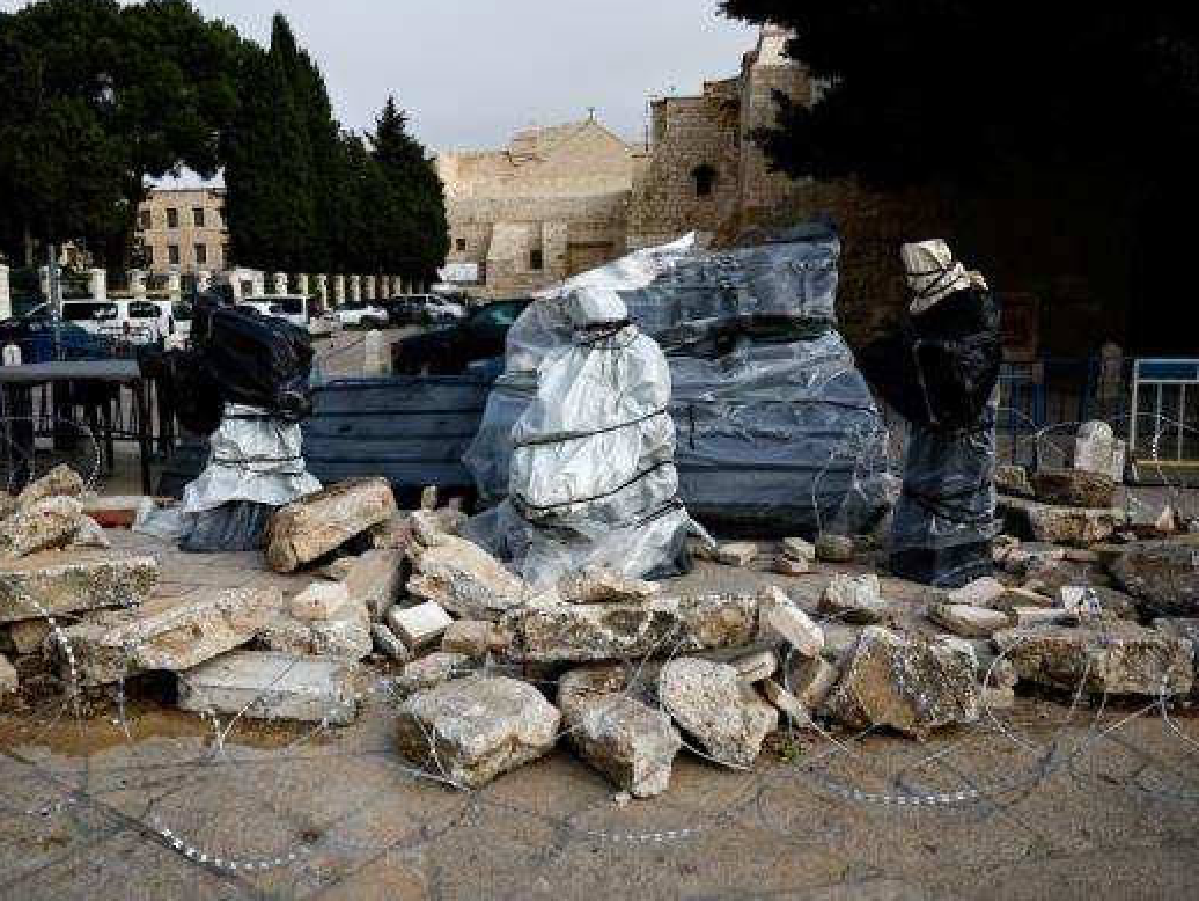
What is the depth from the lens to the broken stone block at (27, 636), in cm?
391.4
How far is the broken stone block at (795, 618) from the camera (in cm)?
348.0
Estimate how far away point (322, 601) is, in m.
4.145
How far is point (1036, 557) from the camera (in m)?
5.105
